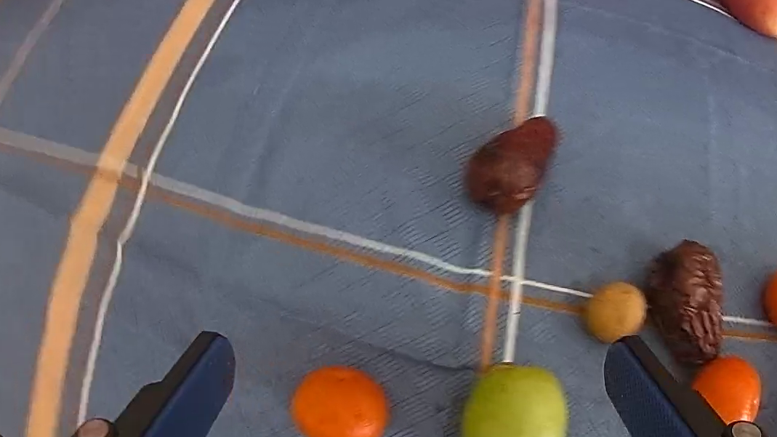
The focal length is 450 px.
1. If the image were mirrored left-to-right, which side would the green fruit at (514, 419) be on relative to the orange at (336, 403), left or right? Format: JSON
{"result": "left"}
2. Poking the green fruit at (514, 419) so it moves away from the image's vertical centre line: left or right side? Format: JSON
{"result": "left"}
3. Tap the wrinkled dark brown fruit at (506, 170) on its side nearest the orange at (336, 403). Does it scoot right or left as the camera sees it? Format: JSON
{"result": "right"}
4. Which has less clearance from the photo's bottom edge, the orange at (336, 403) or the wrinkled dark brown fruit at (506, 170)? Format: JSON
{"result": "the orange"}
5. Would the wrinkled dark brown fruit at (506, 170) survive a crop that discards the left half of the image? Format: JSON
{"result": "yes"}
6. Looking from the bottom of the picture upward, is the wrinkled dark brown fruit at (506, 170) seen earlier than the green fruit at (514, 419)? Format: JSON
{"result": "no"}
